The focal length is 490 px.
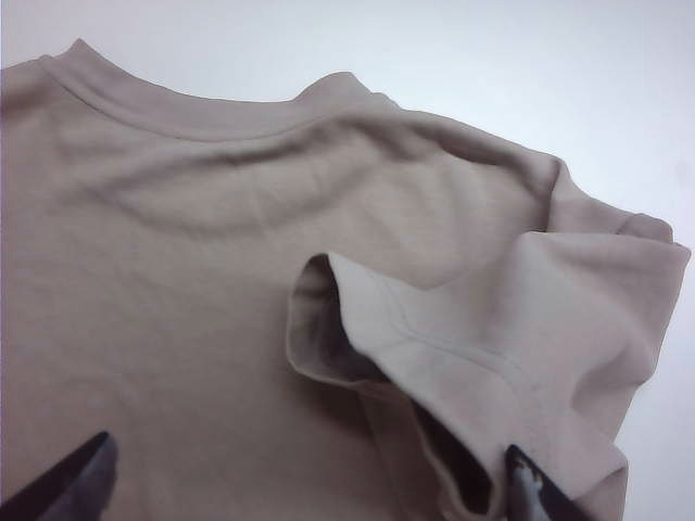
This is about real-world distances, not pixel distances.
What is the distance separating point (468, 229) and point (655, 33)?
0.150 meters

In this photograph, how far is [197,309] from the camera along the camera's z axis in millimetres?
271

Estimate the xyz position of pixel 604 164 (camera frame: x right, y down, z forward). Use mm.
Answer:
(130, -49, 258)

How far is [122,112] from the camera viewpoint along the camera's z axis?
0.977 feet

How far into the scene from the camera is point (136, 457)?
259 millimetres

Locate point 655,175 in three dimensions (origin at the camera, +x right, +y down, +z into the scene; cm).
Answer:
(15.4, -4.3, 25.4)

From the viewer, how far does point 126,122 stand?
29.7cm

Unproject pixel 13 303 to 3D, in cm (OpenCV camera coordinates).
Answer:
(-19.7, 2.6, 28.6)

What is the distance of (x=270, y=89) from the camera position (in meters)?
0.292

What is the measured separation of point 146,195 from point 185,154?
3.3 centimetres

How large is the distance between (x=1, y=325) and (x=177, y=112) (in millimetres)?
159

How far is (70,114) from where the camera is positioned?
30.4cm

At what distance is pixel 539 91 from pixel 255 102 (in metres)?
0.160

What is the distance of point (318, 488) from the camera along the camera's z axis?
0.786 feet

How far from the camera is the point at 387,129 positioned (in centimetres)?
26.2

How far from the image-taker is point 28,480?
26.5 cm

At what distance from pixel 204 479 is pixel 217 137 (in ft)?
0.609

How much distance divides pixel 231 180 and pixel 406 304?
12.6 centimetres

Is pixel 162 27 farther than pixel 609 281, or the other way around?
pixel 162 27
